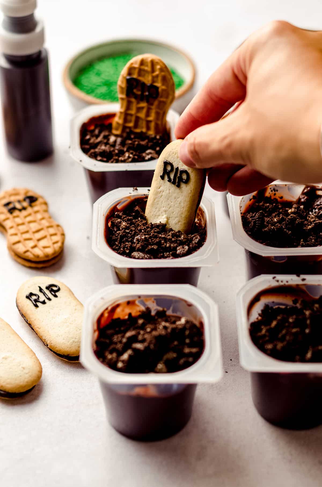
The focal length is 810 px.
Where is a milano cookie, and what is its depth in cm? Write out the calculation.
Location: (174, 191)
Edges: (172, 229), (176, 140)
Size in the image = sqrt((176 - 172)**2 + (229 - 140)**2) = 89 px
Physical size ~ 4.9 cm
Depth = focal length * physical size / size in the image = 810 * 4.9 / 89 = 44.6 cm
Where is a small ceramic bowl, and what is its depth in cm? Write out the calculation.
Location: (136, 49)
Edges: (63, 70), (194, 67)
Size in the image = sqrt((194 - 63)**2 + (70 - 67)**2) = 131 px
Physical size ~ 10.1 cm
Depth = focal length * physical size / size in the image = 810 * 10.1 / 131 = 62.5 cm
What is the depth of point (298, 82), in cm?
36.6
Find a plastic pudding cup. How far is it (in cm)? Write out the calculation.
Location: (153, 389)
Edges: (141, 439), (165, 286)
Size in the image = sqrt((165 - 141)**2 + (439 - 286)**2) = 155 px
Physical size ~ 7.7 cm
Depth = focal length * physical size / size in the image = 810 * 7.7 / 155 = 40.2 cm
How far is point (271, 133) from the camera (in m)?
0.364
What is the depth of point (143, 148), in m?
0.522
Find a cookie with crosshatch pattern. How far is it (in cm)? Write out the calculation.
Location: (144, 96)
Edges: (137, 131), (153, 54)
Size in the image = sqrt((153 - 137)**2 + (131 - 54)**2) = 79 px
Physical size ~ 5.0 cm
Depth = focal length * physical size / size in the image = 810 * 5.0 / 79 = 51.3 cm
